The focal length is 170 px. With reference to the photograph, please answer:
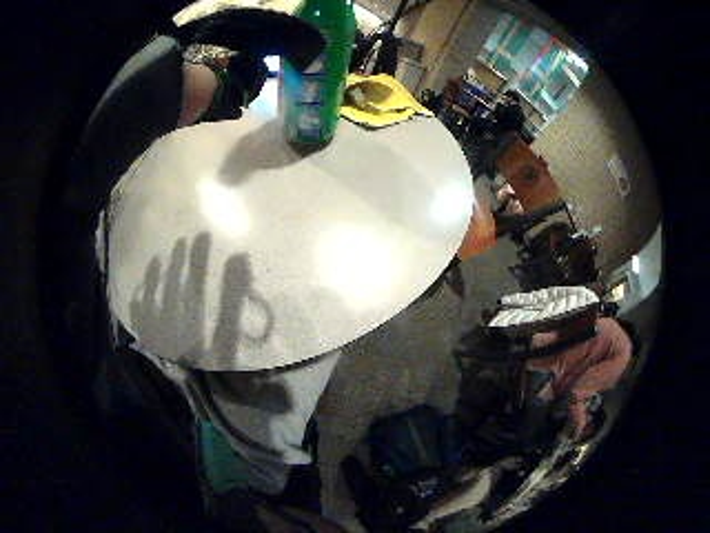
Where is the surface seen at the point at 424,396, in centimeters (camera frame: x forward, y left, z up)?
(81.2, -40.6, -87.9)

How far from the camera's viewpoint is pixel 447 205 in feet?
0.585

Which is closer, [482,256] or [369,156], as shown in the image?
[369,156]

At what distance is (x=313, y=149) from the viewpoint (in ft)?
0.540

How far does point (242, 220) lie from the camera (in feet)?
0.384

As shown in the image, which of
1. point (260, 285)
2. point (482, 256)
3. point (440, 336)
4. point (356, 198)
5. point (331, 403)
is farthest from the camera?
point (482, 256)

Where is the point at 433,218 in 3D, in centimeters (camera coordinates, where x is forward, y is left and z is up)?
(16.4, -7.6, 4.0)

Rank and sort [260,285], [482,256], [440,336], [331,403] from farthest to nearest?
[482,256] > [440,336] > [331,403] > [260,285]

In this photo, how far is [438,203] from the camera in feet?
0.576

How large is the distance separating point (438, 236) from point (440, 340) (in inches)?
42.55

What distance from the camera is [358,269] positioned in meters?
0.123

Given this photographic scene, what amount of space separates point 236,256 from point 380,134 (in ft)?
0.777

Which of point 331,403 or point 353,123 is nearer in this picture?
point 353,123

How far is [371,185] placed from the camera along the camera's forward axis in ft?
0.527

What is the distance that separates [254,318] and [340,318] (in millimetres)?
58

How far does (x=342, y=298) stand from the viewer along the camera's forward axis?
0.113 m

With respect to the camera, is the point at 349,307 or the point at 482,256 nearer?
the point at 349,307

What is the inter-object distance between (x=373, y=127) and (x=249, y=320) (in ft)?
0.916

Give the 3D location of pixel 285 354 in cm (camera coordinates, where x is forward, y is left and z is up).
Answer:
(9.1, 4.7, -6.1)

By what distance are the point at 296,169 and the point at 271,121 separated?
122 mm

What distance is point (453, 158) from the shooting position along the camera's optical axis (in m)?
0.233

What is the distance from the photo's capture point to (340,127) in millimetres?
193

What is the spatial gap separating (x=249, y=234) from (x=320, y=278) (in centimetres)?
6.7
